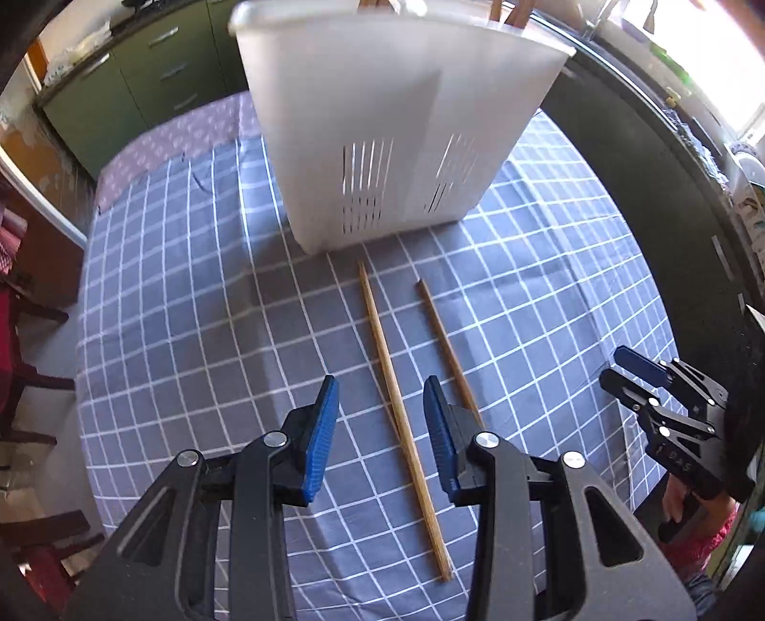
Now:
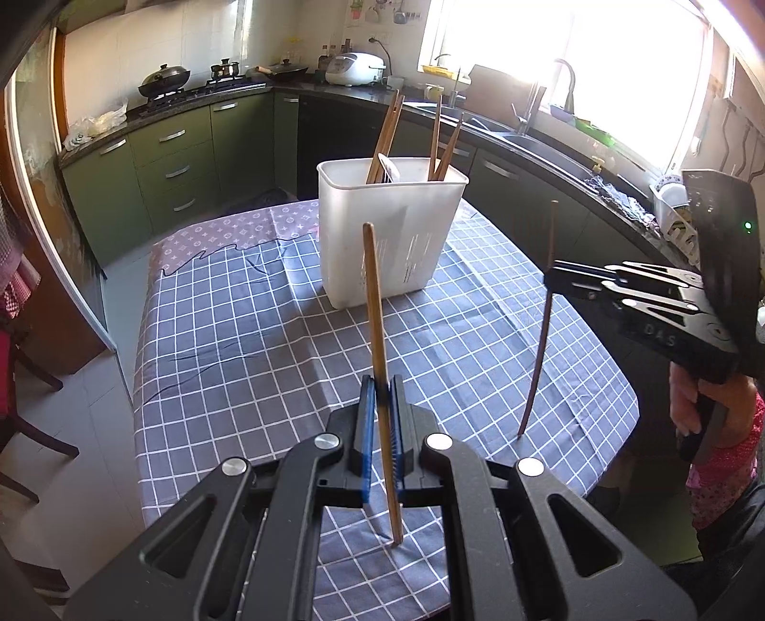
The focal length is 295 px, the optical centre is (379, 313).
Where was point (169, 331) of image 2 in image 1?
[96, 301]
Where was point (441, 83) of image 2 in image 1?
out of view
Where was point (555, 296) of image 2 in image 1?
[635, 257]
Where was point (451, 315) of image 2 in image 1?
[500, 275]
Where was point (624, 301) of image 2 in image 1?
moved
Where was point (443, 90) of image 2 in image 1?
out of view
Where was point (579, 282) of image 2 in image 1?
moved
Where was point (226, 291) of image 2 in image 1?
[160, 229]
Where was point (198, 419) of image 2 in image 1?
[129, 432]
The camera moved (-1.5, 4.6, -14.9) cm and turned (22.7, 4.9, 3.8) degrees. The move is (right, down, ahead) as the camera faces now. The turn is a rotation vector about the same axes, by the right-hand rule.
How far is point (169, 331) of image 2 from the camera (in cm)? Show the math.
In image 1: (96, 301)
Lens distortion: too large to triangulate
Estimated depth ≈ 28.8 cm
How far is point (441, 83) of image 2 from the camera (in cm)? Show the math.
In image 1: out of view, so can't triangulate
Estimated depth ≈ 118.8 cm
